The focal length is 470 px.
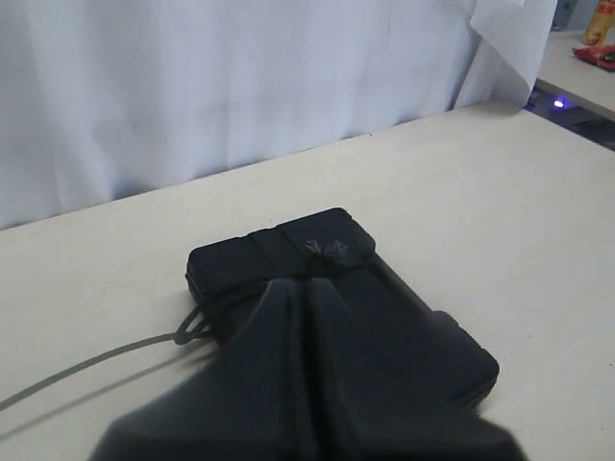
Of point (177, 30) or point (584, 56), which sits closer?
point (177, 30)

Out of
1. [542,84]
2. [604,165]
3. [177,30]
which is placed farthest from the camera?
[542,84]

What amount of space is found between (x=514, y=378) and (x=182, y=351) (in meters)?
0.346

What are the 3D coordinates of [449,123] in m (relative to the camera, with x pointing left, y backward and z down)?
(-0.305, -1.009, -0.182)

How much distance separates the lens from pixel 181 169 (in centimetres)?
71.4

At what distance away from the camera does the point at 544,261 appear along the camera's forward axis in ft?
2.171

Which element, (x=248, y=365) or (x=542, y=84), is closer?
(x=248, y=365)

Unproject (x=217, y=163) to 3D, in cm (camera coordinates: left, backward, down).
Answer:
(14.0, -75.3, -7.2)

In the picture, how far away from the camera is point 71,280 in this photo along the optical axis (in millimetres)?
542

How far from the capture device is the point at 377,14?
78.3 cm

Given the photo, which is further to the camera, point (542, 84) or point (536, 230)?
point (542, 84)

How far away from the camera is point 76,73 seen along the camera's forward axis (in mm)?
555

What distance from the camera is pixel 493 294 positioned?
23.62 inches

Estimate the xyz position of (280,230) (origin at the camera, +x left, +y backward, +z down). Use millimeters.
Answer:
(30, -552, 25)

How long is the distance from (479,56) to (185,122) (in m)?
0.667

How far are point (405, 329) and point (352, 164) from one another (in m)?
0.412

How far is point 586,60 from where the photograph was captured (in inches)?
58.90

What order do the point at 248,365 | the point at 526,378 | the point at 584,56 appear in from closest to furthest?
1. the point at 248,365
2. the point at 526,378
3. the point at 584,56

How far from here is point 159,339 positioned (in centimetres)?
48.6

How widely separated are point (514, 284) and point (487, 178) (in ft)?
0.889

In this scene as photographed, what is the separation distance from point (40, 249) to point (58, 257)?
28 mm

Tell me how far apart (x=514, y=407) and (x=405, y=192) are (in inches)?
14.69

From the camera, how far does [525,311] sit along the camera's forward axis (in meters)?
0.581
